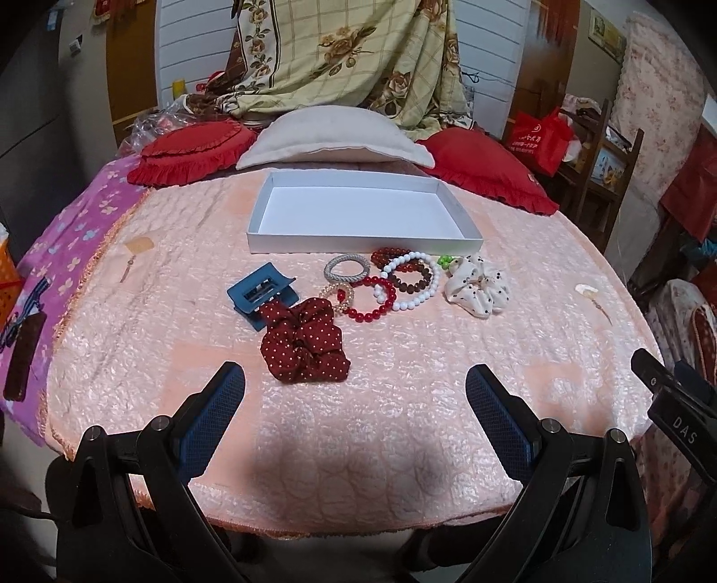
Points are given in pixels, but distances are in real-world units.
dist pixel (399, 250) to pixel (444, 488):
0.285 m.
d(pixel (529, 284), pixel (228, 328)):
0.414 m.
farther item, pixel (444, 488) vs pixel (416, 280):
Pixel (416, 280).
